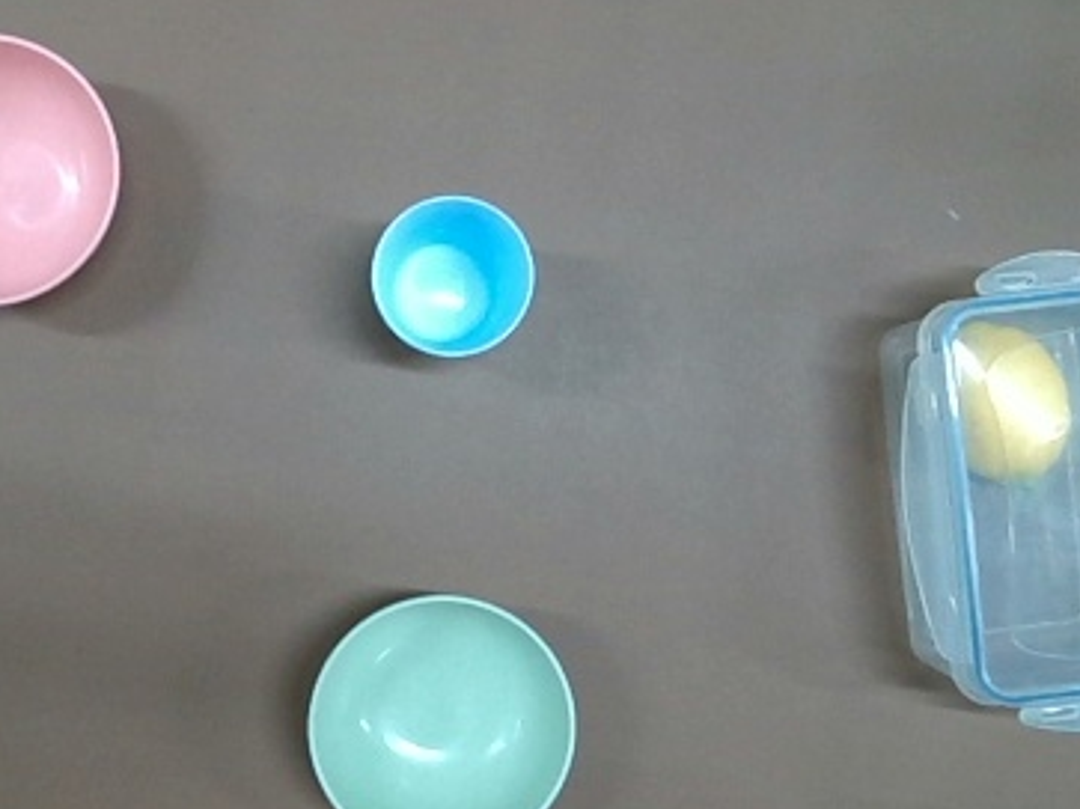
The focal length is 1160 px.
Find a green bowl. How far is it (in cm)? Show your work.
Pixel: (441, 724)
Edges: (310, 727), (575, 727)
Size in pixels = 575 − 310 = 265 px
Real size ≈ 14.0 cm
Depth = focal length × real size / size in pixels = 1160 × 14.0 / 265 = 61.3 cm
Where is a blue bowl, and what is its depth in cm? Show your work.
Pixel: (453, 269)
Edges: (373, 276), (534, 276)
Size in pixels = 534 − 373 = 161 px
Real size ≈ 8.2 cm
Depth = focal length × real size / size in pixels = 1160 × 8.2 / 161 = 59.1 cm
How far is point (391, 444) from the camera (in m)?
0.630
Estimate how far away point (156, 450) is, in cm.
62.8
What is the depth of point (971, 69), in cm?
62.8
